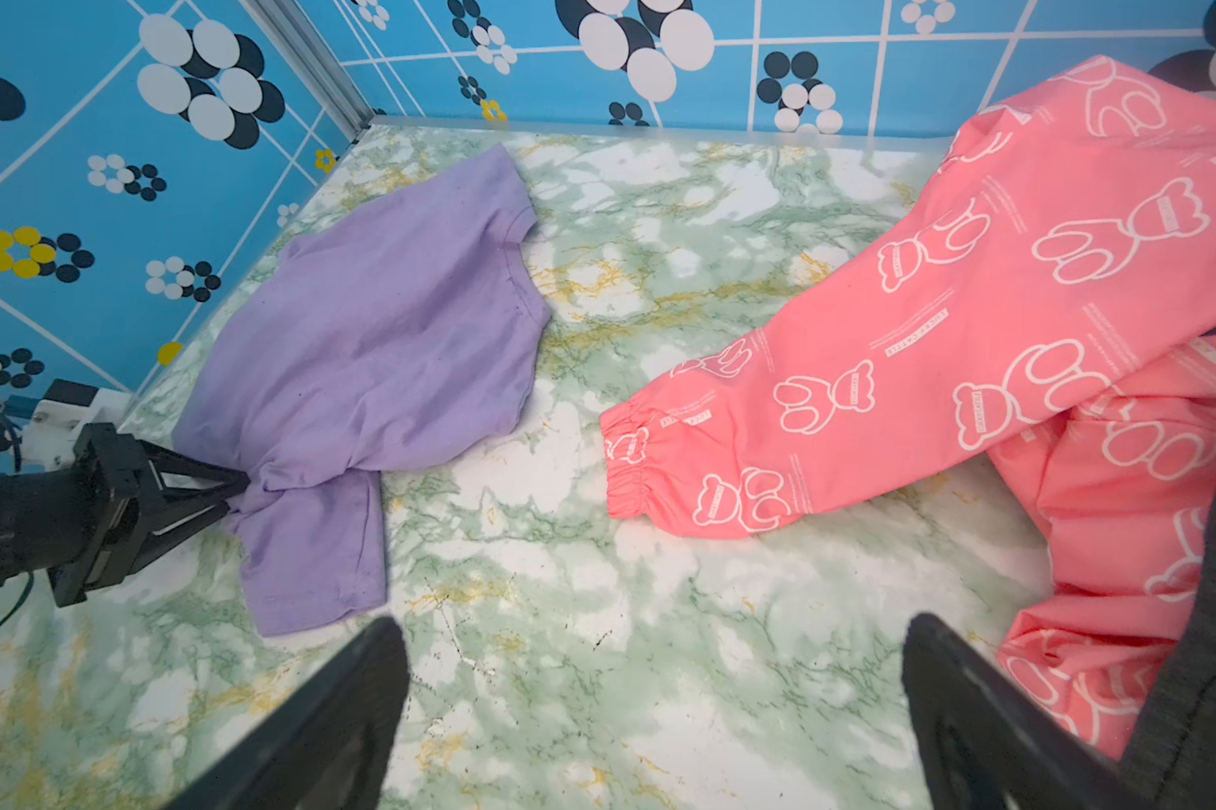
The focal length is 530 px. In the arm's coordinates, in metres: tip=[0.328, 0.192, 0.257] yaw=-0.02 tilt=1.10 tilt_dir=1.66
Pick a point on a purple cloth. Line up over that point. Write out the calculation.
Purple cloth: at (367, 368)
Where the gripper would land: (742, 711)
Offset right in the image ~ -0.290 m
Offset up in the image ~ 0.235 m
Image right, in the arm's axes = (cos(yaw), sin(yaw)) = (cos(-0.02), sin(-0.02)) = (1.000, -0.020)
Image up, in the arm's axes = (-sin(yaw), cos(yaw)) = (0.020, 1.000)
Move = offset right * image right + offset up * image up = -0.290 * (1.000, -0.020) + 0.235 * (0.020, 1.000) = (-0.285, 0.241) m
Goal = tip + move = (0.328, 0.192) + (-0.285, 0.241) = (0.043, 0.433) m
Length of the move = sqrt((-0.285)**2 + 0.241**2) = 0.373 m
Lined up before the move (within 0.02 m)? 0.373 >= 0.02, so no
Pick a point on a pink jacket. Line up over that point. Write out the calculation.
Pink jacket: at (1125, 216)
Where the gripper would land: (742, 711)
Offset right in the image ~ 0.219 m
Offset up in the image ~ 0.185 m
Image right, in the arm's axes = (cos(yaw), sin(yaw)) = (cos(-0.02), sin(-0.02)) = (1.000, -0.020)
Image up, in the arm's axes = (-sin(yaw), cos(yaw)) = (0.020, 1.000)
Move = offset right * image right + offset up * image up = 0.219 * (1.000, -0.020) + 0.185 * (0.020, 1.000) = (0.223, 0.181) m
Goal = tip + move = (0.328, 0.192) + (0.223, 0.181) = (0.551, 0.373) m
Length of the move = sqrt(0.223**2 + 0.181**2) = 0.287 m
Lined up before the move (within 0.02 m)? 0.287 >= 0.02, so no
